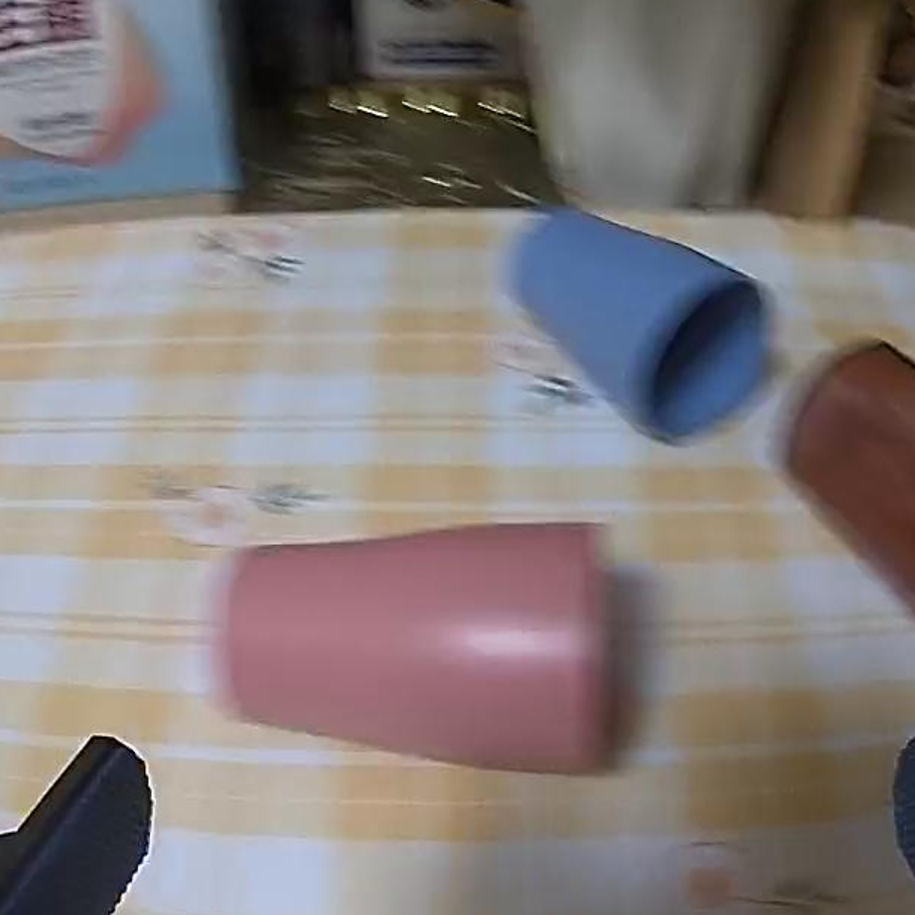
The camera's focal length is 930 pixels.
The pink cup is approximately 2.3 in in width.
From the viewpoint of this photo, the pink cup is 8.8 in away.
